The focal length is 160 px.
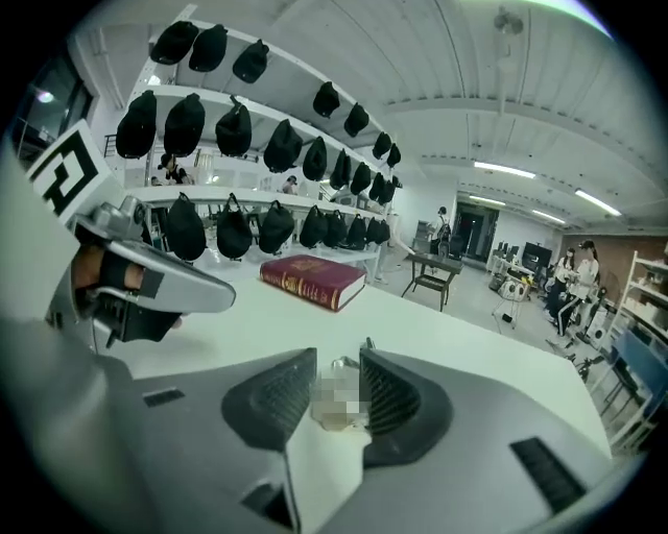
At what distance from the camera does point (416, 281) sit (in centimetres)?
191.5

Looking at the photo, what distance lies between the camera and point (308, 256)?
0.47 meters

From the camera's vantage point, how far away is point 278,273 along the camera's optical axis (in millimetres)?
337

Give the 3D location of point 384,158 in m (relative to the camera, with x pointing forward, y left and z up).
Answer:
(1.433, -0.508, 1.195)

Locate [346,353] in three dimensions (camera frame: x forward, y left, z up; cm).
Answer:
(19.7, -1.2, -11.2)

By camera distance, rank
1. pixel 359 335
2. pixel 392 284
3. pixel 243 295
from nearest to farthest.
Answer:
pixel 359 335 → pixel 243 295 → pixel 392 284

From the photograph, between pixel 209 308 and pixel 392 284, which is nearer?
pixel 209 308

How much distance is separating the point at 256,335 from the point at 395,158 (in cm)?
182.3

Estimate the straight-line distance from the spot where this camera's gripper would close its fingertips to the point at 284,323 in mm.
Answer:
157

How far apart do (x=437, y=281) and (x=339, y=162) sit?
1.89m

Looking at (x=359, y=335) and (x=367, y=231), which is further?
(x=367, y=231)

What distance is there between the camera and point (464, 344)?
21.7cm

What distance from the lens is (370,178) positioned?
109.9cm

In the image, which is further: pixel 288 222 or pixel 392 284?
pixel 392 284

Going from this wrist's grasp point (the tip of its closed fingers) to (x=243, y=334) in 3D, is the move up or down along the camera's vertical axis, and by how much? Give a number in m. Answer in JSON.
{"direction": "down", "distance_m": 0.042}

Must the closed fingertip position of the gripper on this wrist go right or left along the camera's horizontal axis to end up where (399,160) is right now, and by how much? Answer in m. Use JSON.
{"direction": "right", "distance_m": 0.652}

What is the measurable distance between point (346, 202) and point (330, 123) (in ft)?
2.57

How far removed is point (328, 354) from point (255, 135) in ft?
3.92

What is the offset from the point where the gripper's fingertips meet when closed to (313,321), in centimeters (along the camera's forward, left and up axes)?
(14.6, 3.2, -3.3)

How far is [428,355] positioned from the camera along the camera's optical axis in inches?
7.81

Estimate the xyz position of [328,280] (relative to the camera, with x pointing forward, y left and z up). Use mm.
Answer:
(310, 17, -20)

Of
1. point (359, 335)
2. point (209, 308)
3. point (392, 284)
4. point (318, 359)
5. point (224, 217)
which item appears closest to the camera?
point (209, 308)

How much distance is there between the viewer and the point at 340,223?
1026 millimetres

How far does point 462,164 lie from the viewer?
2618 mm

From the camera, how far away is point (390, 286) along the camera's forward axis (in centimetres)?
250.8

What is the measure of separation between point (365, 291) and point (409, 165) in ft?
14.87
